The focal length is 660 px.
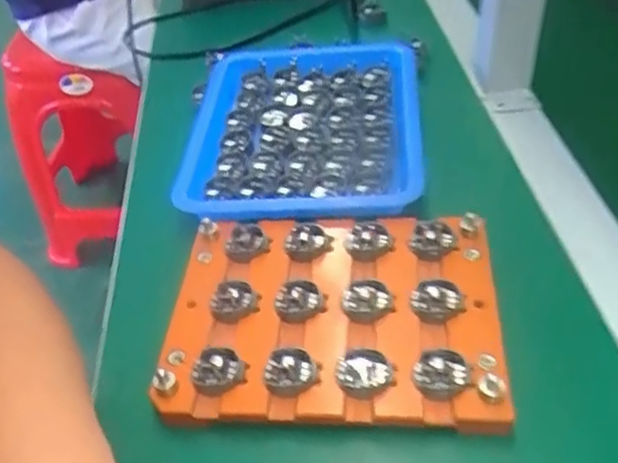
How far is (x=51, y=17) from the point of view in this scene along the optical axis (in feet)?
3.789

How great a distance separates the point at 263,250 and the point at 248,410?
118 mm

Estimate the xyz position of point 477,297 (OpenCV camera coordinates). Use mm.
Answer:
(96, 38, 378)

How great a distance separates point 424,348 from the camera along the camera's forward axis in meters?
0.354

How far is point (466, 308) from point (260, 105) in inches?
10.87

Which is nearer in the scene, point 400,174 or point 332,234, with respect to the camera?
point 332,234

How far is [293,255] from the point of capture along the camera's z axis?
1.388 ft

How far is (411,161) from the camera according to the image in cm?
49.5

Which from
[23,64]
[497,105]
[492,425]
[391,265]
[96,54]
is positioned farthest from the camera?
[23,64]

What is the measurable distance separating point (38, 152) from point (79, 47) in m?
0.318

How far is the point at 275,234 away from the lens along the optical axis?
0.434 m

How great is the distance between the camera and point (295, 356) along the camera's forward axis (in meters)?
0.356

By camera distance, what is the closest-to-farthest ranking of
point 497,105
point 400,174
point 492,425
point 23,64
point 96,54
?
point 492,425, point 400,174, point 497,105, point 96,54, point 23,64

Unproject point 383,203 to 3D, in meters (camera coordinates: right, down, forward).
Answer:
(0.049, -0.018, 0.435)

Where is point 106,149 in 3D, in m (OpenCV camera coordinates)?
(-0.485, -0.197, 1.575)

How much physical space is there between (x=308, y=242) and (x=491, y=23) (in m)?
0.407

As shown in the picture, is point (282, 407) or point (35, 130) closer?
point (282, 407)

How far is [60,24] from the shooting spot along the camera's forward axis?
1.154 m

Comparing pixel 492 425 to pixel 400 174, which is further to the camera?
pixel 400 174

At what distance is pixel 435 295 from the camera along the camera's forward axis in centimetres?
37.8

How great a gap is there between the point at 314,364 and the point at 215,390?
0.178ft

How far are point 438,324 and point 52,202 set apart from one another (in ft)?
3.937

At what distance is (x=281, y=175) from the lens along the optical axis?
49.0cm
